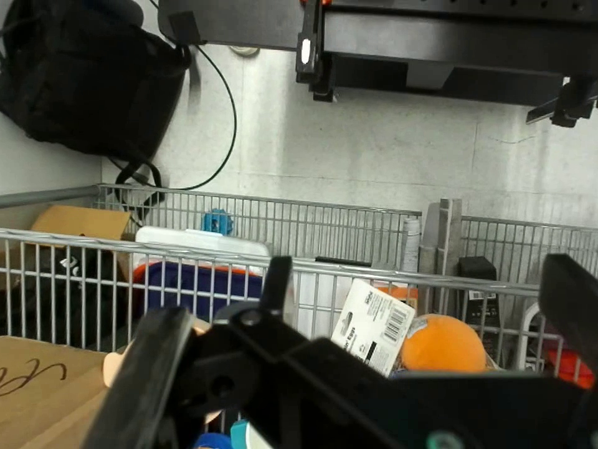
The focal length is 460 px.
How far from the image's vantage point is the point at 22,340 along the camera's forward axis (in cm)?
58.8

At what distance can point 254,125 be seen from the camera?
1.22 meters

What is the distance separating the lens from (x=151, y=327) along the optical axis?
0.369 feet

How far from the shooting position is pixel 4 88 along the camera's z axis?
3.095 ft

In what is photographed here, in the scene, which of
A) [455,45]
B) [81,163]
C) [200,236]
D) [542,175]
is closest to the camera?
[455,45]

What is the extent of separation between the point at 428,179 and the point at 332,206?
0.26 m

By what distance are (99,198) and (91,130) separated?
0.25 metres

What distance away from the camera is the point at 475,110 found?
1.10 metres

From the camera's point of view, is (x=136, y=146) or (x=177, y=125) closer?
(x=136, y=146)

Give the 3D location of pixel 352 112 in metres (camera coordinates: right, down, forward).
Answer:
(0.137, -0.287, 1.165)

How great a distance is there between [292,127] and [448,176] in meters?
0.42

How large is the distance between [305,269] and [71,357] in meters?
0.29

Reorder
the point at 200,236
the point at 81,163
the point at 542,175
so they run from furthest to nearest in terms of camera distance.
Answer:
the point at 81,163, the point at 542,175, the point at 200,236

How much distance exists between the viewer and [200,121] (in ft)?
4.11

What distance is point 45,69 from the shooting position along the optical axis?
90.0cm

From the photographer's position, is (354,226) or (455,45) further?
(354,226)

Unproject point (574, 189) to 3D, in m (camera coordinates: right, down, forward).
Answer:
(0.677, -0.085, 1.075)

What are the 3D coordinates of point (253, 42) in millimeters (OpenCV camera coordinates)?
(-43, -175, 447)

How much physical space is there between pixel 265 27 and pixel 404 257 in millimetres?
680

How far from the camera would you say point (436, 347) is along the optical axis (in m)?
0.43

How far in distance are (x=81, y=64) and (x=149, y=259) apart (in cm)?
40.6

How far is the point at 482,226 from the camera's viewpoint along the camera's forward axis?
1.04 m
